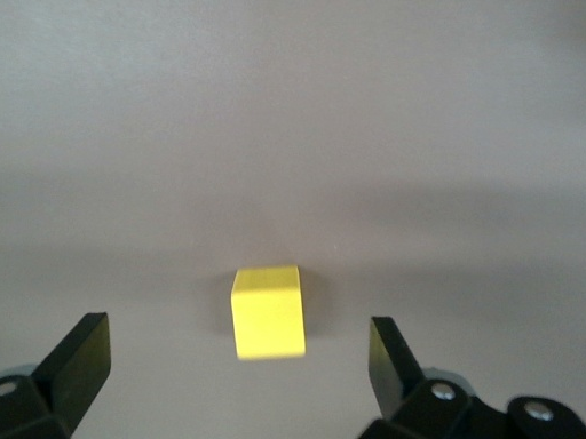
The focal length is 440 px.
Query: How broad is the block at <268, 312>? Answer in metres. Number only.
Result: 0.049
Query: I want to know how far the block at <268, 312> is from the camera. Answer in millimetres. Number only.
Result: 304
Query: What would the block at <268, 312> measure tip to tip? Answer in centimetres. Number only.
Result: 7.1
